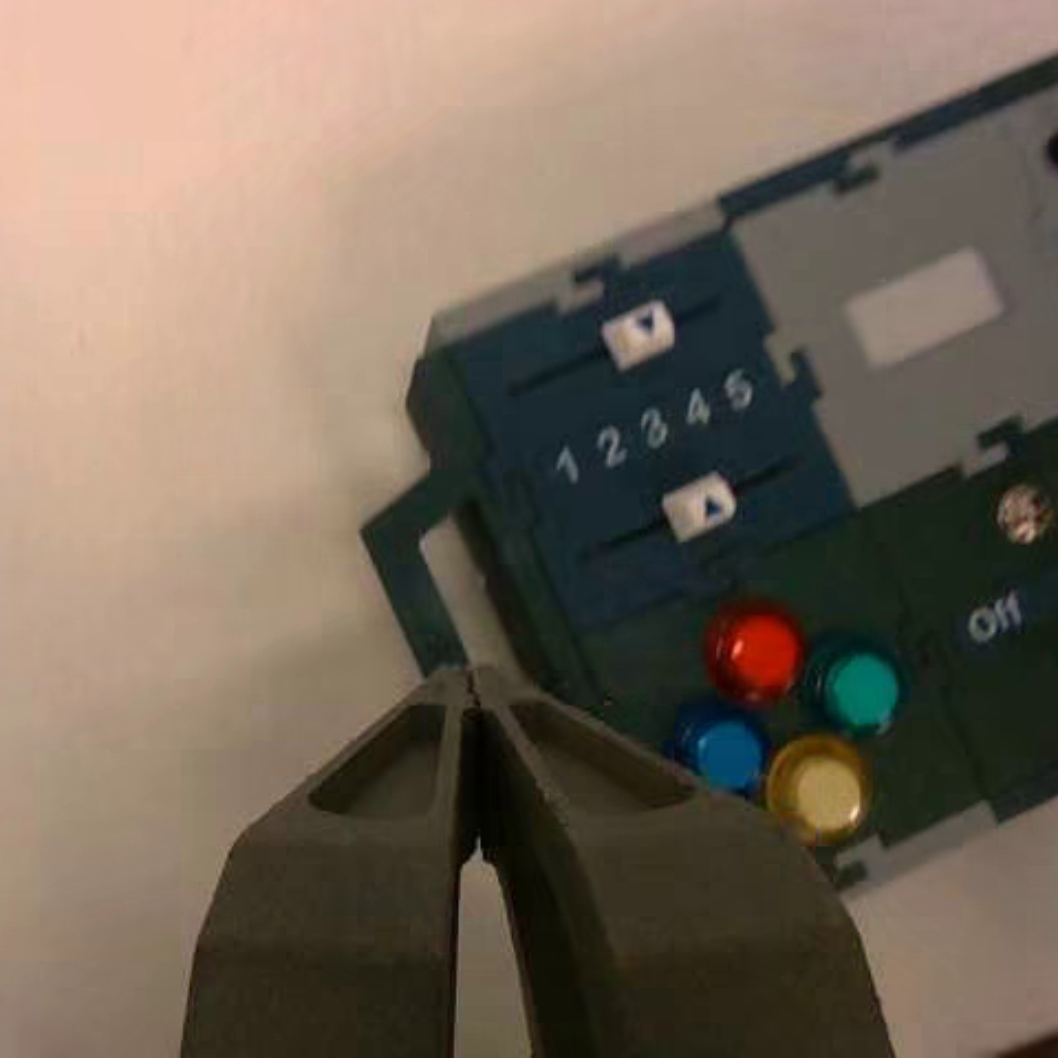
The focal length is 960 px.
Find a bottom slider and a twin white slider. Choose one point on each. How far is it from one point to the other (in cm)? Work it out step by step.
Bottom slider: pixel (697, 503), depth ≈ 28.2 cm
Twin white slider: pixel (638, 331), depth ≈ 28.4 cm
Difference in the image plane ≈ 5.4 cm
Depth difference = 28.4 − 28.2 = 0.2 cm
Distance = √(difference in the image plane² + depth difference²) = √(5.4² + 0.2²) = 5.4 cm
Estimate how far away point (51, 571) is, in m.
0.37
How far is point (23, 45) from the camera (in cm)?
38.2
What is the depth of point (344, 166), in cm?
38.6
